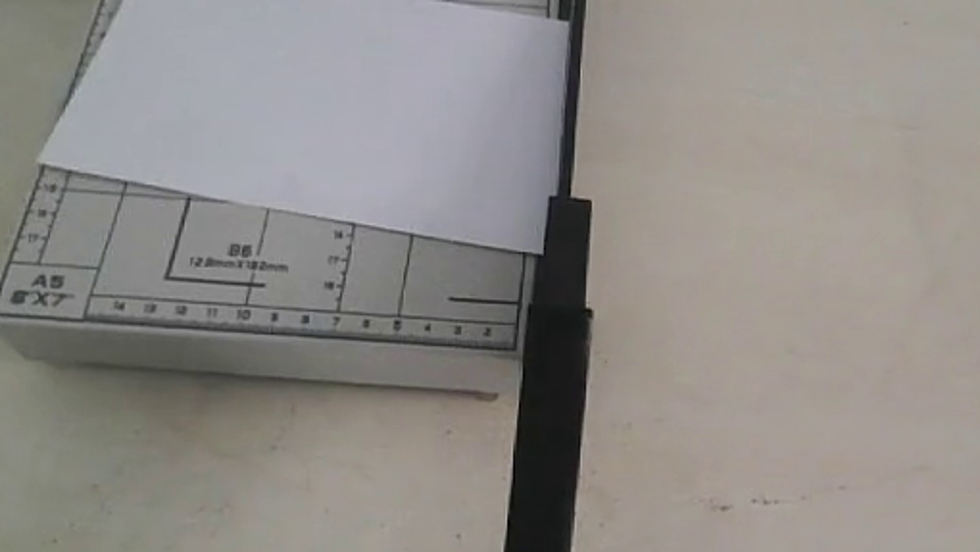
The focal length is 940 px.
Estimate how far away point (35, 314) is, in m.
0.315
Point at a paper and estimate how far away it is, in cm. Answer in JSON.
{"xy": [237, 85], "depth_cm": 36.0}
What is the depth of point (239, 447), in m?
0.338
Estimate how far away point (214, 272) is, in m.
0.326
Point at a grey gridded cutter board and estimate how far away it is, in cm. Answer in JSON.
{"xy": [127, 274], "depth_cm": 32.4}
